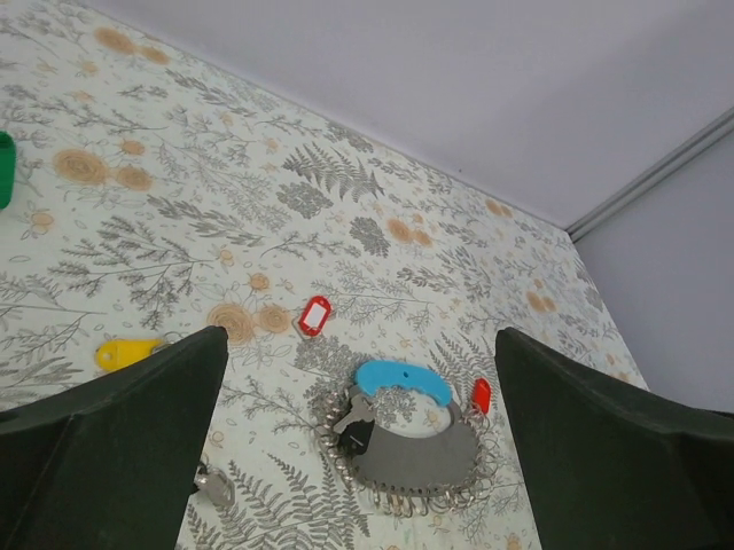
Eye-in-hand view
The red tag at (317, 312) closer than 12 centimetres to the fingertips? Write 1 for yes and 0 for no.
0
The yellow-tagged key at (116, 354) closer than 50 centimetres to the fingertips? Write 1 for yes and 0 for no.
1
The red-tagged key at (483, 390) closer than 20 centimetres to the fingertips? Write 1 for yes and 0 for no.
0
